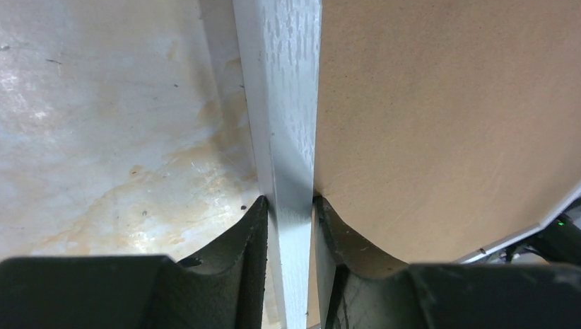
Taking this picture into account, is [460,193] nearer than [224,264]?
No

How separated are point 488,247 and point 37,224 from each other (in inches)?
16.38

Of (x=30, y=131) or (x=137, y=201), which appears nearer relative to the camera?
(x=30, y=131)

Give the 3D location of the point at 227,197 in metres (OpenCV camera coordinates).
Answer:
(-0.031, 0.016, 0.151)

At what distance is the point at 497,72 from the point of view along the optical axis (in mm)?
151

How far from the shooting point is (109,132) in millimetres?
105

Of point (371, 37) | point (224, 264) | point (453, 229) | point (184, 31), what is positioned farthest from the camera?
point (453, 229)

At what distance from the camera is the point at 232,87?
0.363 feet

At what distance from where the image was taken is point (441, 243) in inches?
11.07

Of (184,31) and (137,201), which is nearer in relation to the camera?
(184,31)

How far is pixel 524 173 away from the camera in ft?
0.84

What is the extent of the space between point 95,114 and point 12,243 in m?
0.07

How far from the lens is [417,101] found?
0.14m

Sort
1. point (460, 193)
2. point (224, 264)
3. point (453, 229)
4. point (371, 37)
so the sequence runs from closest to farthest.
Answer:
point (224, 264) < point (371, 37) < point (460, 193) < point (453, 229)

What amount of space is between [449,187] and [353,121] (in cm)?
12.1

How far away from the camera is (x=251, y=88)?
0.10 m

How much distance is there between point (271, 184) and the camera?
12.8 cm

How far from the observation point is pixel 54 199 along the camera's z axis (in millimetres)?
115

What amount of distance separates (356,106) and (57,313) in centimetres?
12.2

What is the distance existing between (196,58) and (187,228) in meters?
0.09

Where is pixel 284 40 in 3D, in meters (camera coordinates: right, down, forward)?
(-0.002, -0.036, 0.088)

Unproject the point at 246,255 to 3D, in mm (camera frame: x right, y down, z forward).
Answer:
(-12, 24, 80)

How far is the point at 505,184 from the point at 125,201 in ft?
0.92
